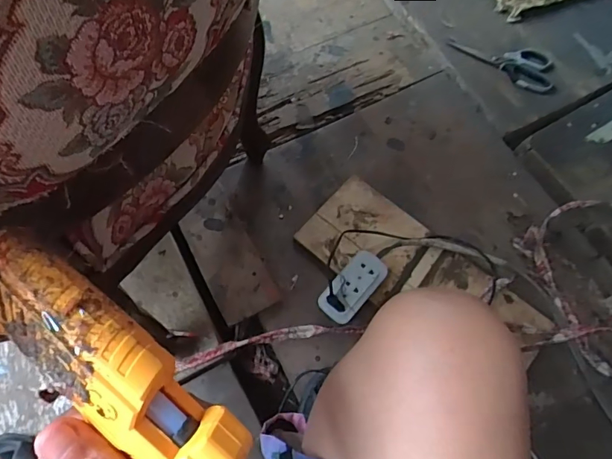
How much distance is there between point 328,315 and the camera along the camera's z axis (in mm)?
728

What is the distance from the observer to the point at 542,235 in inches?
33.50

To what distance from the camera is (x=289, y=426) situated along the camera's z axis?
0.415 m

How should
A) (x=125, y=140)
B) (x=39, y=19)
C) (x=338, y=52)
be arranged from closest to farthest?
1. (x=39, y=19)
2. (x=125, y=140)
3. (x=338, y=52)

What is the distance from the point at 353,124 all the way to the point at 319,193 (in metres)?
0.174

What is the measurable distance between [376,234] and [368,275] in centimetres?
9.5

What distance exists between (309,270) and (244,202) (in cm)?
17.7

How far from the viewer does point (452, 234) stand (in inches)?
32.70

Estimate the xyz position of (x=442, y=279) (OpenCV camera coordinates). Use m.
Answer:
(0.228, 0.085, 0.781)

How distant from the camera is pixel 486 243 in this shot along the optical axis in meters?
0.829

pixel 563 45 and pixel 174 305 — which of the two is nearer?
pixel 174 305

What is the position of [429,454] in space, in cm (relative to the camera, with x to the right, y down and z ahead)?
(7.5, 13.8, 28.3)

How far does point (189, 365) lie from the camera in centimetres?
68.2

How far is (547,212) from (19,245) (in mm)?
863

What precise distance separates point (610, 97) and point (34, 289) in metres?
1.092

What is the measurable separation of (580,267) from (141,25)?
0.874 meters

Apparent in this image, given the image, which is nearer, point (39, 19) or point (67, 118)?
point (39, 19)

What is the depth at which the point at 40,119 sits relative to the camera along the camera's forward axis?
0.188 metres

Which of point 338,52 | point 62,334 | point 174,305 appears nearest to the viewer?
point 62,334

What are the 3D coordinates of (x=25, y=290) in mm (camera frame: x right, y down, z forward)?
(-120, 26, 188)

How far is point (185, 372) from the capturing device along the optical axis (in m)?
0.678

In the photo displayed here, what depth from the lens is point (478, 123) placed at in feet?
3.044

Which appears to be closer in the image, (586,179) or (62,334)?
(62,334)
